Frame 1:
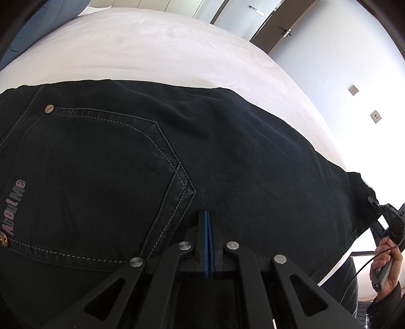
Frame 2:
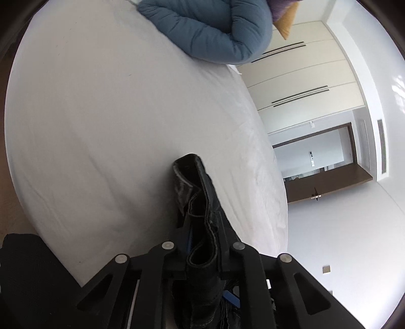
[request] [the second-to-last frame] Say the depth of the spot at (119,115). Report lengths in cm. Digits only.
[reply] 11.3
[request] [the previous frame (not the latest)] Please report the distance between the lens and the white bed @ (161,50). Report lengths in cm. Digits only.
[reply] 23.1
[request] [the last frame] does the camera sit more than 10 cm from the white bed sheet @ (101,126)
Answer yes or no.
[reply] Yes
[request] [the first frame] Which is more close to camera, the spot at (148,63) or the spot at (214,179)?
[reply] spot at (214,179)
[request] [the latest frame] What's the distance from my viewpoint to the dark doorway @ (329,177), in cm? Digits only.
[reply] 191.8
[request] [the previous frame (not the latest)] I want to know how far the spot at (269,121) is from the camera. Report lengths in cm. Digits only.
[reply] 20.6
